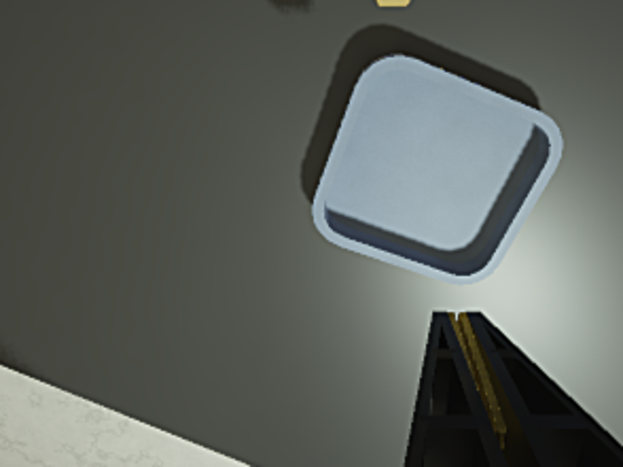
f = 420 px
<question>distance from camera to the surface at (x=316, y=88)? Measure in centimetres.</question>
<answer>It's 18.9 centimetres away.</answer>
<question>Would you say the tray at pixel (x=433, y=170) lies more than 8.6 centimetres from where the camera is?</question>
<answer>yes</answer>
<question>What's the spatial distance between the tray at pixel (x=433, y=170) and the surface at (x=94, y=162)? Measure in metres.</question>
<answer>About 0.163 metres, straight-line.</answer>
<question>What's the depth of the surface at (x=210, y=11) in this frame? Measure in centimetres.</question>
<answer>Roughly 18.1 centimetres from the viewpoint.</answer>
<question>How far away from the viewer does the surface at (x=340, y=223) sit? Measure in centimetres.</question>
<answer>21.4 centimetres or so.</answer>
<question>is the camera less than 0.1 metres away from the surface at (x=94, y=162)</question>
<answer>no</answer>
